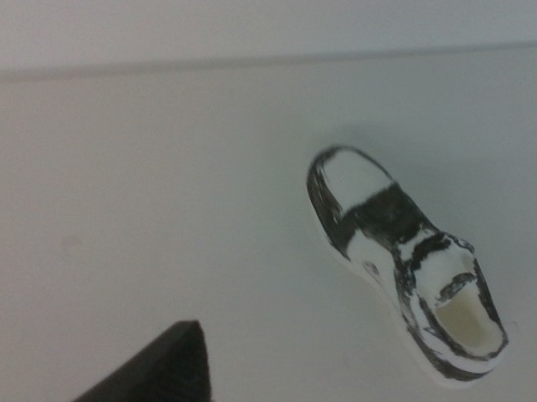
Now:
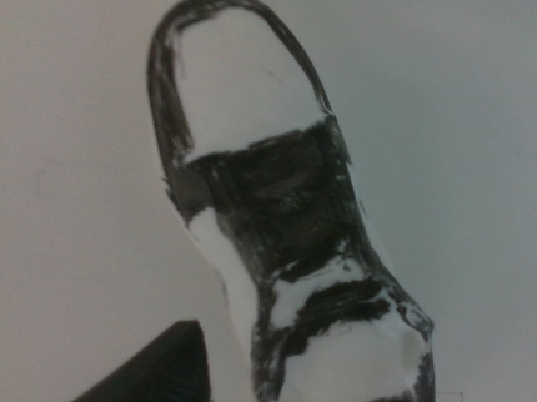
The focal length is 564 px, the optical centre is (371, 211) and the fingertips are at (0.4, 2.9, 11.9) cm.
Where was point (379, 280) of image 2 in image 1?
[442, 234]
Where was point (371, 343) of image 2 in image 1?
[447, 258]
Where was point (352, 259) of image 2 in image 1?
[427, 228]
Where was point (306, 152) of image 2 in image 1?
[391, 195]
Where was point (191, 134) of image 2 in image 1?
[339, 203]
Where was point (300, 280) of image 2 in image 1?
[408, 241]
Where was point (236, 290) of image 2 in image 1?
[379, 260]
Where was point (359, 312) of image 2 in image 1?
[438, 247]
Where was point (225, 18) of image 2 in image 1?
[339, 155]
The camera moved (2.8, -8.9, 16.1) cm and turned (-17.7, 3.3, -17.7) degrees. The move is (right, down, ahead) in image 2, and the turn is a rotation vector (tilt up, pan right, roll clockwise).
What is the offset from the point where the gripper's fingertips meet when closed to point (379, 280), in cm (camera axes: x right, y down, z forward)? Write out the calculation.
Match in image 1: (442, 234)
Lens distortion: small
Without the rotation = (442, 234) rotated by (17.7, -3.3, 17.7) degrees = (428, 76)
Parallax in y = 76 - 280 = -204 px
Pixels from centre = 76 - 211 = -135 px
Depth = (focal length * move down - pixels from centre * move ahead) / parallax = (564 * (-8.9) - (-135) * 16.1) / (-204) = (-5019.6 - (-2173.5)) / (-204) = -2846.1 / (-204) = 14.0 cm
Right of the camera = (x - centre x) * depth / focal length = (379 - 371) * 14.0 / 564 = 0.2 cm
Down from the camera = (y - centre y) * depth / focal length = (280 - 211) * 14.0 / 564 = 1.7 cm
From the fingertips = (right, down, depth) - fingertips = (0.2, 1.7, 14.0) - (0.4, 2.9, 11.9) = (-0.2, -1.2, 2.1) cm
Between the fingers? no
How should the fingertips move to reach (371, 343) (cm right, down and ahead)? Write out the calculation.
Match in image 1: (447, 258)
Lens distortion: small
Without the rotation = (447, 258) rotated by (17.7, -3.3, 17.7) degrees = (424, 101)
Parallax in y = 101 - 343 = -242 px
Pixels from centre = 101 - 211 = -110 px
Depth = (focal length * move down - pixels from centre * move ahead) / parallax = (564 * (-8.9) - (-110) * 16.1) / (-242) = (-5019.6 - (-1771)) / (-242) = -3248.6 / (-242) = 13.4 cm
Right of the camera = (x - centre x) * depth / focal length = (371 - 371) * 13.4 / 564 = 0.0 cm
Down from the camera = (y - centre y) * depth / focal length = (343 - 211) * 13.4 / 564 = 3.1 cm
From the fingertips = (right, down, depth) - fingertips = (0.0, 3.1, 13.4) - (0.4, 2.9, 11.9) = (-0.4, 0.2, 1.5) cm
Between the fingers? maybe
